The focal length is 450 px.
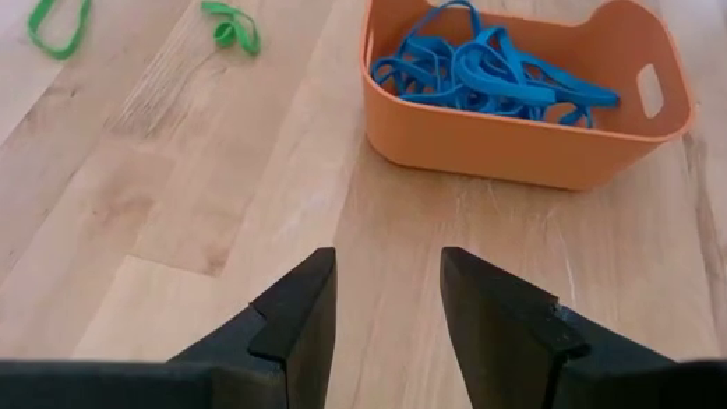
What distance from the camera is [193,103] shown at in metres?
0.259

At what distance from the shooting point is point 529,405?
2.66 inches

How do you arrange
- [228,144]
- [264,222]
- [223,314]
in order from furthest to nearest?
[228,144] > [264,222] > [223,314]

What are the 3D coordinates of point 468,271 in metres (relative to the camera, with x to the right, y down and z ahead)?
(0.021, 0.013, 0.092)

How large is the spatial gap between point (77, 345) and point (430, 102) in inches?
7.73

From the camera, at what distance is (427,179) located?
0.812 feet

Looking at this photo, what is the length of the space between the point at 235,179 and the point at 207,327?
7.8 cm

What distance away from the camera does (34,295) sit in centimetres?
19.8

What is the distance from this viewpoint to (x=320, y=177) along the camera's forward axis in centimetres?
24.2

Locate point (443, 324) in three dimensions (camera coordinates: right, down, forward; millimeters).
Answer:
(36, 55, 209)

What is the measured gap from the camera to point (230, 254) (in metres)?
0.216

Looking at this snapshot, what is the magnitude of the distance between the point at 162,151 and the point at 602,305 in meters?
0.238

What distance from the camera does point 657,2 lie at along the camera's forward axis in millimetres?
346

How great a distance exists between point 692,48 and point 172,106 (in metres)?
0.353

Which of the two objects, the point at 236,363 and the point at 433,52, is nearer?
the point at 236,363

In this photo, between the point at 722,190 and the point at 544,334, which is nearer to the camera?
the point at 544,334

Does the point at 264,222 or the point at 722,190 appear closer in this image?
the point at 264,222

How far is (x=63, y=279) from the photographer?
202 millimetres

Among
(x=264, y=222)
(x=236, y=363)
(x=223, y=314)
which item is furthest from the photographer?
(x=264, y=222)

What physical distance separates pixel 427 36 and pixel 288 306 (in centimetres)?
22.7

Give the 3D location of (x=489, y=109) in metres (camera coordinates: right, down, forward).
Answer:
(0.061, -0.047, 0.224)

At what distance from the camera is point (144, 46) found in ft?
0.915

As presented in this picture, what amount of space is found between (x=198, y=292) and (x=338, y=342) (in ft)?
0.223
